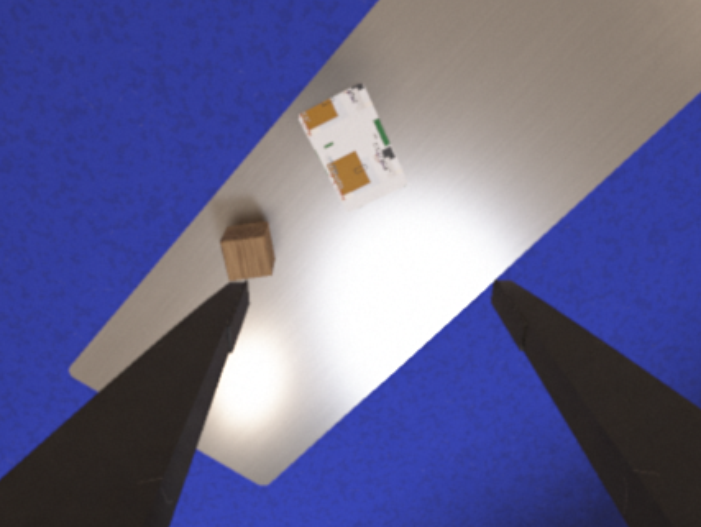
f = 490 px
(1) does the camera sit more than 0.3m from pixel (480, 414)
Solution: Yes
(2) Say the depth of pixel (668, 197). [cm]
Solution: Approx. 40.4cm
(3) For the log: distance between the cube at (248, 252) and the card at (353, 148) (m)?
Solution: Approx. 0.112m
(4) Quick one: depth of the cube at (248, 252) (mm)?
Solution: Approx. 366mm
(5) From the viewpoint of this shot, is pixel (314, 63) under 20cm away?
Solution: No
